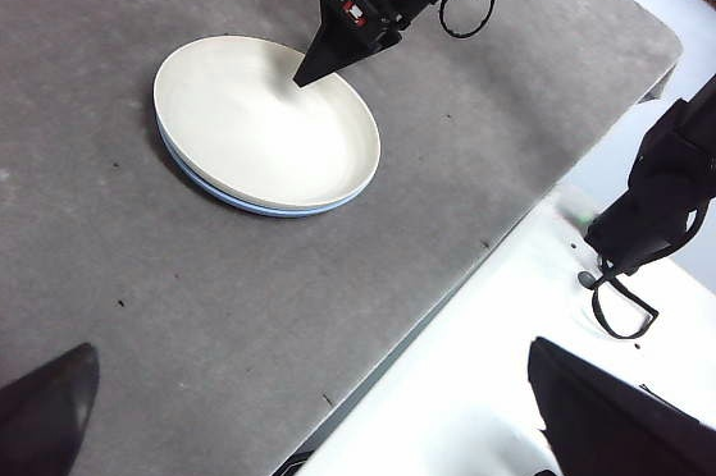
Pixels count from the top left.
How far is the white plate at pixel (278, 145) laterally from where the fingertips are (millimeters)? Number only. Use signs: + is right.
-34
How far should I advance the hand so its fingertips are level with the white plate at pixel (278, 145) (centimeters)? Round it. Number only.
41
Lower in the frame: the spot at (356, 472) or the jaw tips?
the spot at (356, 472)
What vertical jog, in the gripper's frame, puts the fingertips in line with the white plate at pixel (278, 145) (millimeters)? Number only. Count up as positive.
-51
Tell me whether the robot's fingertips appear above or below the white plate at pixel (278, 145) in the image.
below
